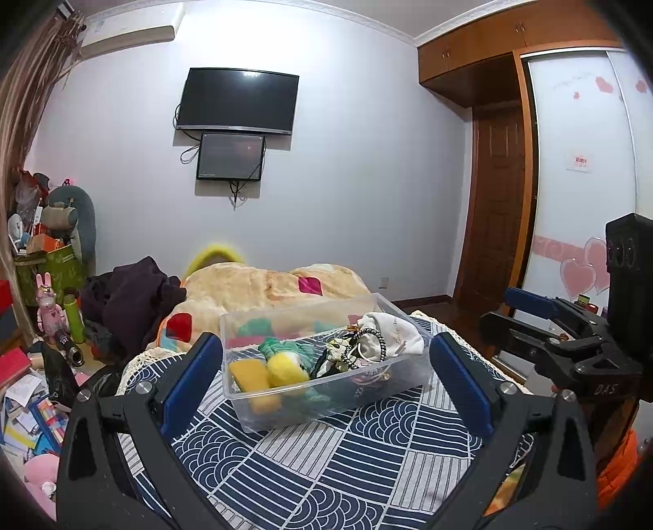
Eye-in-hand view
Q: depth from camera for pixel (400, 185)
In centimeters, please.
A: Roughly 189.5 cm.
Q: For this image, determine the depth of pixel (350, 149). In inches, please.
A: 65.3 in, roughly.
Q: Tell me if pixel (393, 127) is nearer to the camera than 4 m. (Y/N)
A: Y
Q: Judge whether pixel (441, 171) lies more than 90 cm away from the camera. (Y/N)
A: Y
